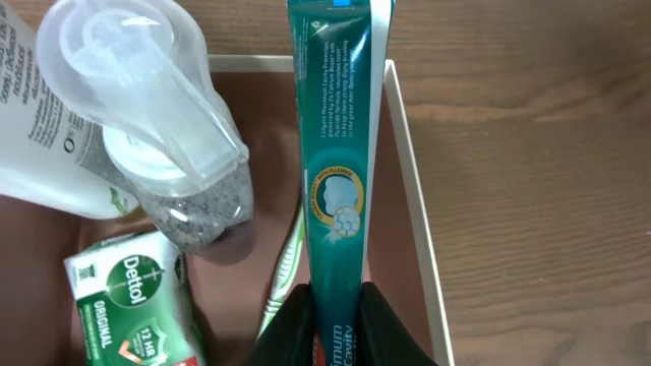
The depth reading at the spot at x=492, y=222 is 26.6cm.
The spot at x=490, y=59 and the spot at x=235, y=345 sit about 32.8cm from each other.
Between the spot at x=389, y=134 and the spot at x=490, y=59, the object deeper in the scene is the spot at x=490, y=59.
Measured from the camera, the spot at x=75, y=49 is 7.3cm away.
